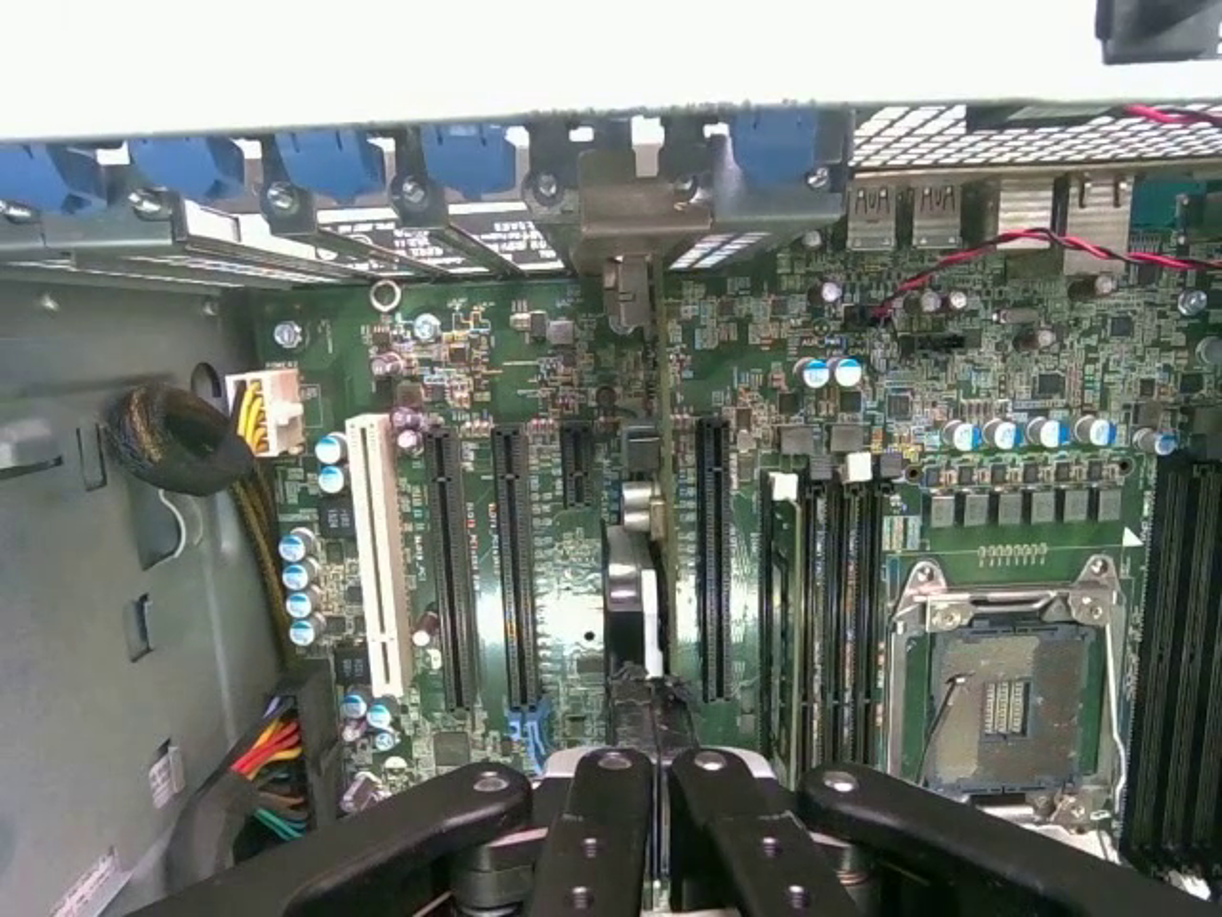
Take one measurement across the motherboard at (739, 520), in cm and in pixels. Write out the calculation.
Real size ≈ 27.2 cm
Endpoints: (277, 497), (1149, 541)
Size in the image = sqrt((1149 - 277)^2 + (541 - 497)^2) = 873 px
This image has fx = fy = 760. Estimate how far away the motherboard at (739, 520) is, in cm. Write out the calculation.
Distance from the camera = focal length * real size / size in the image = 760 * 27.2 / 873 = 23.7 cm
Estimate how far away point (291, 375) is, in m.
0.218
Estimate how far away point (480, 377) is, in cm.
22.5
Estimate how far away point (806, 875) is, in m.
0.077
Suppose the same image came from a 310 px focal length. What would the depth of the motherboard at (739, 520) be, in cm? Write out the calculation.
Distance from the camera = focal length * real size / size in the image = 310 * 27.2 / 873 = 9.7 cm
